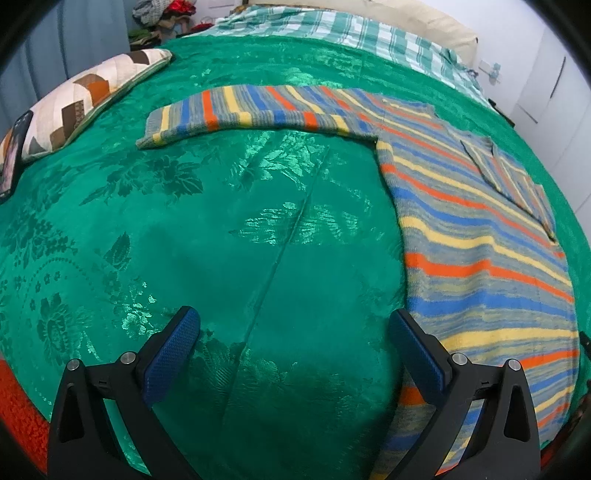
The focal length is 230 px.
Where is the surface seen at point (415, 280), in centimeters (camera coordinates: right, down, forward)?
(7.2, 2.1, 11.8)

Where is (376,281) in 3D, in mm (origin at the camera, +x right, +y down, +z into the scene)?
(47, 21, 119)

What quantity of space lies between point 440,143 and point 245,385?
0.320 meters

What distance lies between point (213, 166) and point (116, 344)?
0.433 ft

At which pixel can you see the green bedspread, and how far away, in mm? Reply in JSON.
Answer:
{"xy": [228, 229], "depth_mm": 126}

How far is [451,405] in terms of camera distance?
0.040 m

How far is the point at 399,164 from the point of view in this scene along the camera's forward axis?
17.8cm

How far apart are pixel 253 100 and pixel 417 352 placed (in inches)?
10.09

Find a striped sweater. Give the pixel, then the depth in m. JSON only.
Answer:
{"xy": [480, 236], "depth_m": 0.146}

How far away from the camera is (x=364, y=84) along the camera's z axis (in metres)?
0.309

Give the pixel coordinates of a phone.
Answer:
(13,151)

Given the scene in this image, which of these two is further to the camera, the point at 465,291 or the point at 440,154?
the point at 440,154

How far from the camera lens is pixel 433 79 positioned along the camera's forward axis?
1.886 ft

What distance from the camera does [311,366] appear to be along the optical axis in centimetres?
9.3

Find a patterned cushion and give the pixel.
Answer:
(88, 92)

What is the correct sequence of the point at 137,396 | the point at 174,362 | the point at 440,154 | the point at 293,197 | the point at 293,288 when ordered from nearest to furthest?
the point at 137,396 → the point at 174,362 → the point at 293,288 → the point at 293,197 → the point at 440,154

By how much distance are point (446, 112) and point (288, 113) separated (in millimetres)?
374

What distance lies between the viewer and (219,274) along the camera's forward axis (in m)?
0.111

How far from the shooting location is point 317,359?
3.74 inches

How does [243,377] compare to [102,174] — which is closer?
[243,377]

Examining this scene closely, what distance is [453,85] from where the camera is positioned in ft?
2.427
